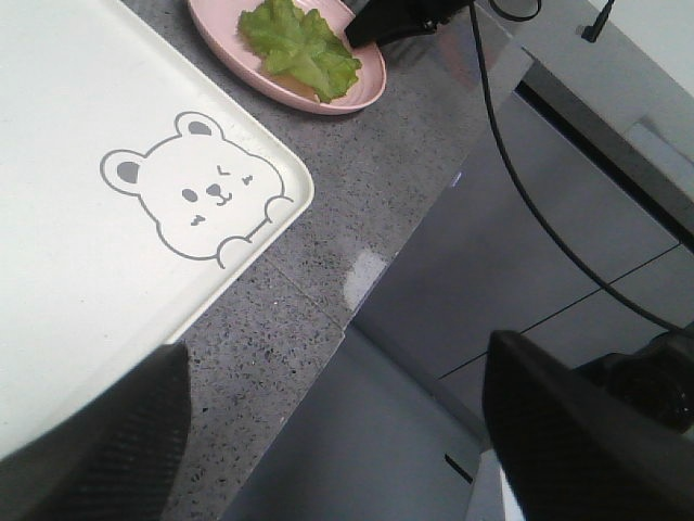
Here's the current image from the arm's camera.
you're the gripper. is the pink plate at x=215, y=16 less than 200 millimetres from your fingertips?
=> No
